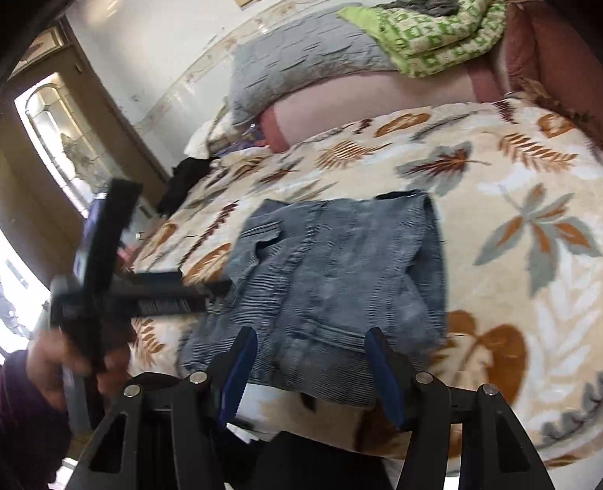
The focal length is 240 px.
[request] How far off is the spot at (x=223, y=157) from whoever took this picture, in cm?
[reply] 87.0 centimeters.
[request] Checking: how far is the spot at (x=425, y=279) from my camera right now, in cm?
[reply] 15.7 centimeters.
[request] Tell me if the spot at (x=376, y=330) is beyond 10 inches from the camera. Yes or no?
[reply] No.
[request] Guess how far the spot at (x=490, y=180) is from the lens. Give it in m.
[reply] 0.224 meters.
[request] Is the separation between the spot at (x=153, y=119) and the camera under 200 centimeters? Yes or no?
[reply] Yes.
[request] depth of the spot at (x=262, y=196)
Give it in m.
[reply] 0.494 meters.
